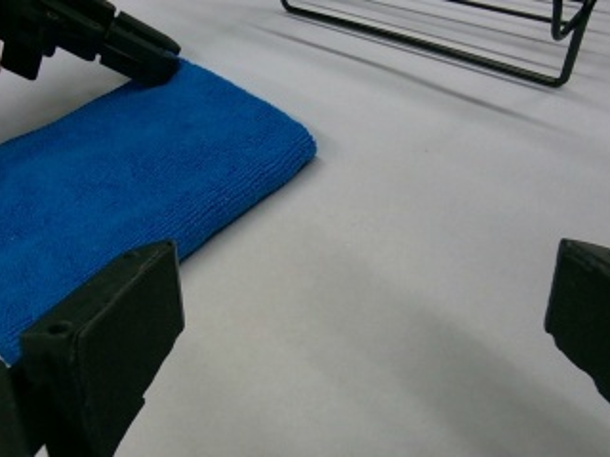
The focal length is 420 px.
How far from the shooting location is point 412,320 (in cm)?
14.6

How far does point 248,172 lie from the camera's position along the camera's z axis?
0.193 meters

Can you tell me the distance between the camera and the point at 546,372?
125 mm

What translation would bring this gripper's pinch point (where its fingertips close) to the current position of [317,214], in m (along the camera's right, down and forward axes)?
(-0.009, -0.013, 0.073)

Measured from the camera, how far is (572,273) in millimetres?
81

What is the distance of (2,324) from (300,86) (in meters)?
0.184

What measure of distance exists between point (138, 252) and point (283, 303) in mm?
84

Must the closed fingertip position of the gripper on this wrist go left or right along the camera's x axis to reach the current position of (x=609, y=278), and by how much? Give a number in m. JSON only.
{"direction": "right", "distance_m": 0.041}

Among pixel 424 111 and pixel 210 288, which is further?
pixel 424 111

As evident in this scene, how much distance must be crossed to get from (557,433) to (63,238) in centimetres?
20.8

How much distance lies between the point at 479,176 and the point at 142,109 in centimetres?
19.1

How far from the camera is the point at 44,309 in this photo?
6.77 inches

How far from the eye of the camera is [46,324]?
63 millimetres

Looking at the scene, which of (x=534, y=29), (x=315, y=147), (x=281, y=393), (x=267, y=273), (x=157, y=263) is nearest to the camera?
(x=157, y=263)

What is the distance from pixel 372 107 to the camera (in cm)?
21.7

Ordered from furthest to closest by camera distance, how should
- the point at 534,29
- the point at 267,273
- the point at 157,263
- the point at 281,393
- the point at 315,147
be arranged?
the point at 534,29
the point at 315,147
the point at 267,273
the point at 281,393
the point at 157,263

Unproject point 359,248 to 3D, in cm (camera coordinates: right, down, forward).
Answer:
(2.2, 0.8, 16.8)

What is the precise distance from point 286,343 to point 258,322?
15 millimetres

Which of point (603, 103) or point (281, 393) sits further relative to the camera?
point (603, 103)

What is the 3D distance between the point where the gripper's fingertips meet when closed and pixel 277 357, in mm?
61

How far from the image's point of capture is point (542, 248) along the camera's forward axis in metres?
0.149

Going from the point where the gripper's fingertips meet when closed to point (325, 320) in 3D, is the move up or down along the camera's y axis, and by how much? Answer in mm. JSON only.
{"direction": "down", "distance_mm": 28}

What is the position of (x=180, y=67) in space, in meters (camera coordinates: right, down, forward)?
(-0.078, -0.101, 0.262)

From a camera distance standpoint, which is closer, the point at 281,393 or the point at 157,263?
the point at 157,263

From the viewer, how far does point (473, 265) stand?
0.152 metres

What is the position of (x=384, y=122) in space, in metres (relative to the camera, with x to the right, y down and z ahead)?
(0.040, -0.054, 0.208)

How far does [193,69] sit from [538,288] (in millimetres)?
225
